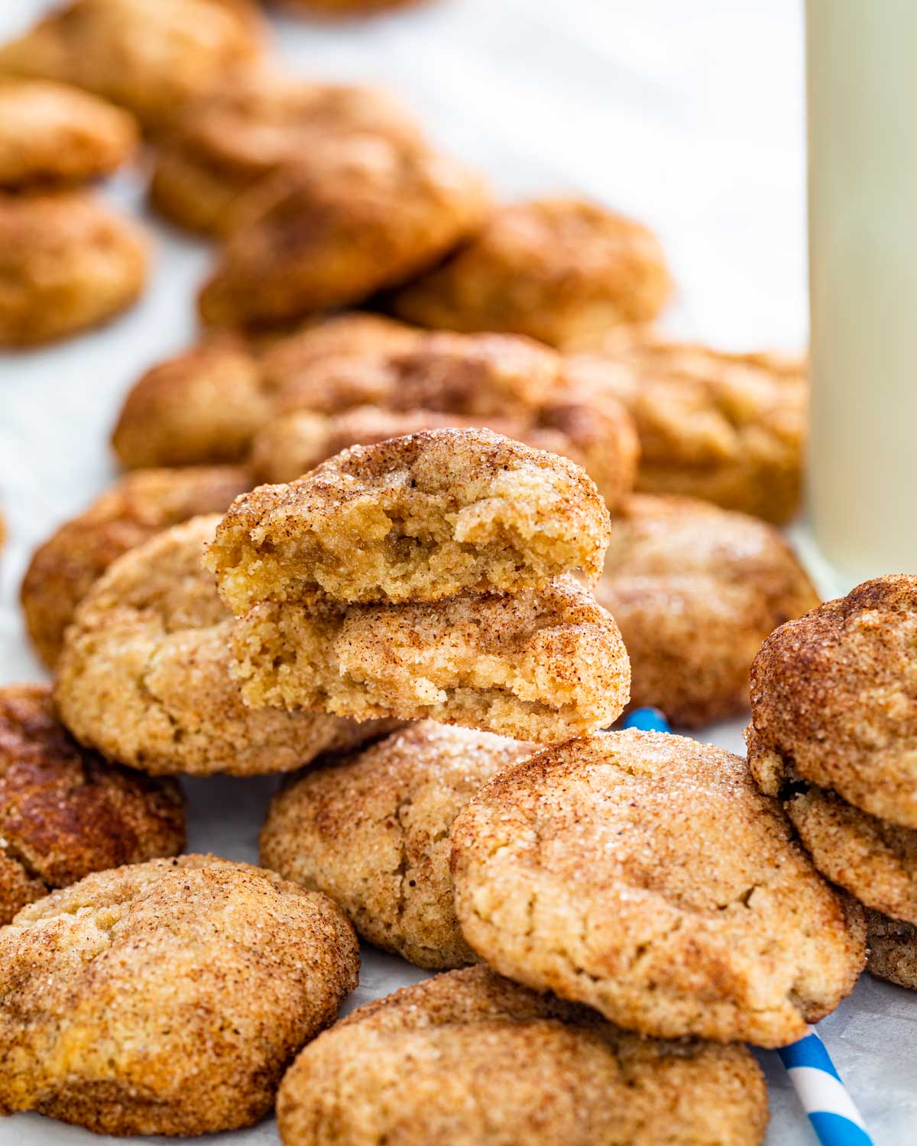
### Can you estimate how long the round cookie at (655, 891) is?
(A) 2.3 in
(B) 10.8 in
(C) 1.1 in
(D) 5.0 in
(A)

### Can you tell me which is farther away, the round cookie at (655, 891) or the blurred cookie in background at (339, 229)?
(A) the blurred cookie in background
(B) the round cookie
(A)

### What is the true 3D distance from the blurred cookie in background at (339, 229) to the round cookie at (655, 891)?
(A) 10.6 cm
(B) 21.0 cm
(B)

